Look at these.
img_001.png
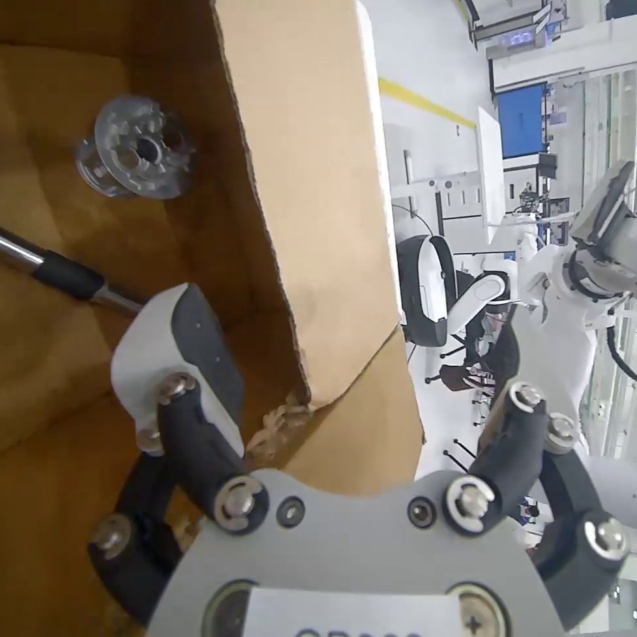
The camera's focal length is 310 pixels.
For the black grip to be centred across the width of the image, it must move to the right.
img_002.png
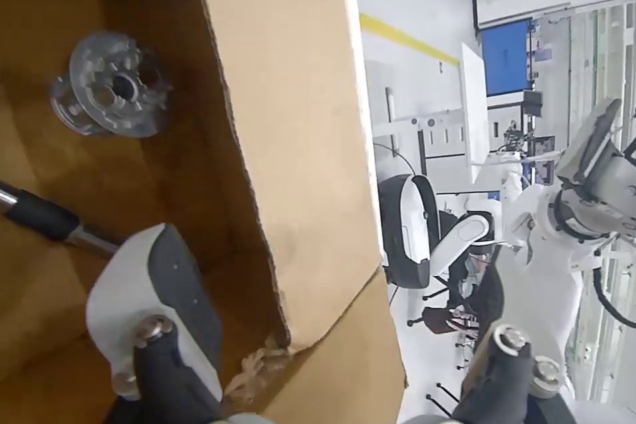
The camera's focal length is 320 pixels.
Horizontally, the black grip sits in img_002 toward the left.
